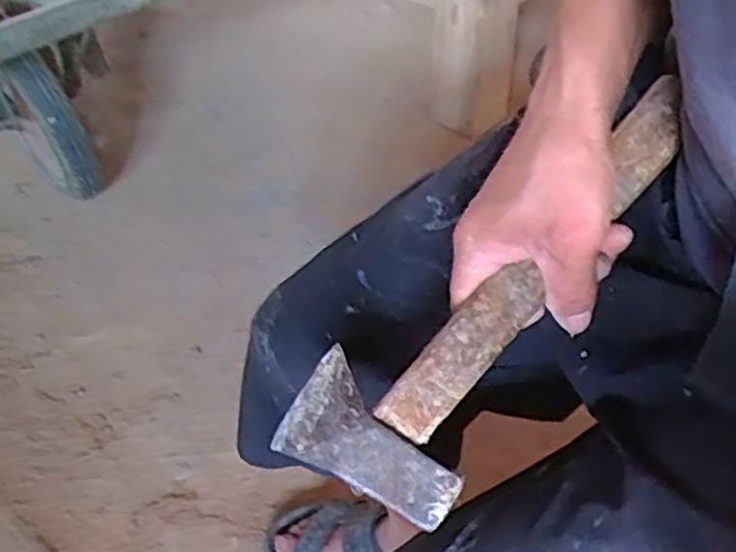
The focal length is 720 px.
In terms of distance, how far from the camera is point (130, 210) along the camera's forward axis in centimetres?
136.6

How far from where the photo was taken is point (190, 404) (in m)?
1.087

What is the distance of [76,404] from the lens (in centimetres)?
108.7

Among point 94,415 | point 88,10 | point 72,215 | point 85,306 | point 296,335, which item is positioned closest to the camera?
point 296,335

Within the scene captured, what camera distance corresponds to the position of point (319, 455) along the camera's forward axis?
1.165 feet

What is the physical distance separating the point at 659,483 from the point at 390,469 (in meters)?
0.124

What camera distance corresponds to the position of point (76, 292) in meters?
1.212

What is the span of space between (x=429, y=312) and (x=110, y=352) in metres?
0.799

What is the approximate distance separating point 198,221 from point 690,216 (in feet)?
3.521

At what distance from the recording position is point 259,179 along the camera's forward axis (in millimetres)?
1447

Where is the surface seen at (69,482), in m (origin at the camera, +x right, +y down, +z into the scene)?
(-0.414, 0.287, 1.001)

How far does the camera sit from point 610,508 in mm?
332

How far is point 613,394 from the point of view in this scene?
39.8 centimetres

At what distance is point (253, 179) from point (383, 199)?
0.268 meters

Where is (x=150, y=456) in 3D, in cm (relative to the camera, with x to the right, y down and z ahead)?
(-31.0, 25.7, 102.8)

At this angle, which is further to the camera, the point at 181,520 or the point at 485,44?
the point at 485,44

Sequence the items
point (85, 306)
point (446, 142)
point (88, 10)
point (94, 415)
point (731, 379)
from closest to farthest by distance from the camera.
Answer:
point (731, 379)
point (88, 10)
point (94, 415)
point (85, 306)
point (446, 142)

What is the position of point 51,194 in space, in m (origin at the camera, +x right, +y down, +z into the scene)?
(-0.596, -0.154, 1.360)

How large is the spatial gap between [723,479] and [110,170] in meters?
1.309

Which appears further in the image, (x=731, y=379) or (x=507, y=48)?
(x=507, y=48)

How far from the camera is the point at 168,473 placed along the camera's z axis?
1.008m

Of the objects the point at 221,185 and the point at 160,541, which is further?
the point at 221,185

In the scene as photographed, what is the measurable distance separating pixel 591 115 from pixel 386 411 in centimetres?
17.9
